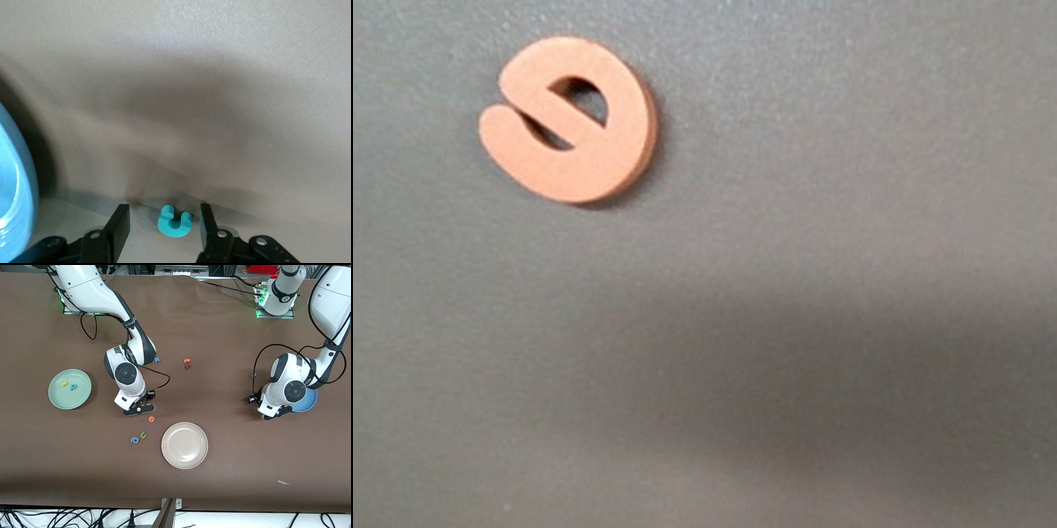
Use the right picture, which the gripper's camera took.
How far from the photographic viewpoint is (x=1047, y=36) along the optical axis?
0.14m

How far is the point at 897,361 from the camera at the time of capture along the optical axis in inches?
5.68

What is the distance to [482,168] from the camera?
0.496 ft

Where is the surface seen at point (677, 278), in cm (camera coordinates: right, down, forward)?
(-0.4, 0.3, 14.8)

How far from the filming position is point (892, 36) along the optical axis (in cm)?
14.0

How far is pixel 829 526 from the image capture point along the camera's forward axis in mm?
149

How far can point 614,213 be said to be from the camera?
0.15 metres

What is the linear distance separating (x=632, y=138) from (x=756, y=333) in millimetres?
39

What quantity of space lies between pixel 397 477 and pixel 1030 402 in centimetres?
11.5

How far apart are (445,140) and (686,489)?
0.242 ft

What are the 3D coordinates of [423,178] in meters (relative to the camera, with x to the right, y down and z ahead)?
(-0.047, -0.014, 0.153)

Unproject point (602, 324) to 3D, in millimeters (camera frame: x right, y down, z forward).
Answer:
(-18, 11, 151)

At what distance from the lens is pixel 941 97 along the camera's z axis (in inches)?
5.49

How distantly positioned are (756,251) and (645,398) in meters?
0.03

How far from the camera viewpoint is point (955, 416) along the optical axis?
144mm

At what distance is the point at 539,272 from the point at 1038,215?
0.09m

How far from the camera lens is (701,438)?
15.0cm
